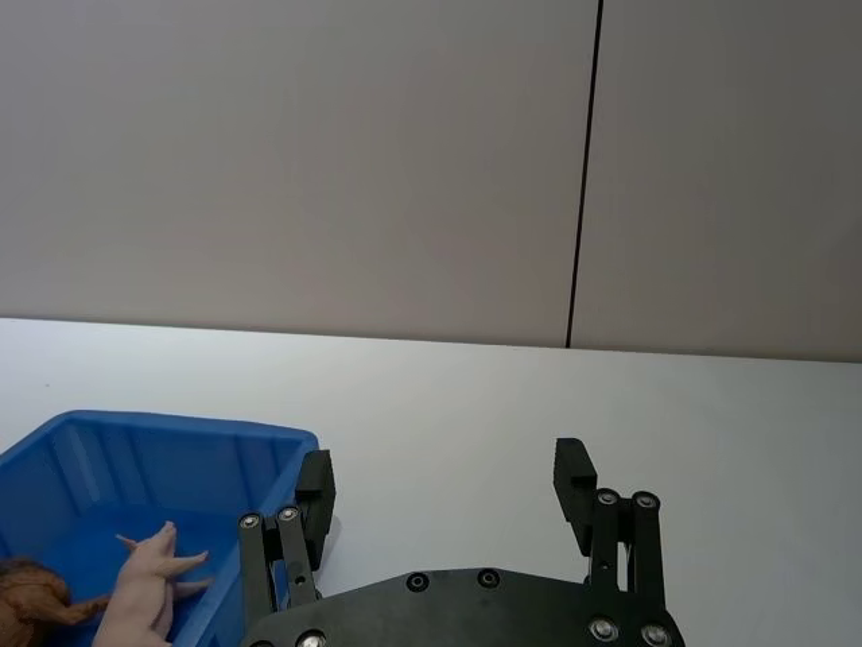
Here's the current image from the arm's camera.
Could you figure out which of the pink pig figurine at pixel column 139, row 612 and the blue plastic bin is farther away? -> The blue plastic bin
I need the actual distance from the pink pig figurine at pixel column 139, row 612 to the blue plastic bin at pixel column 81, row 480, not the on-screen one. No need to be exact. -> ~13 cm
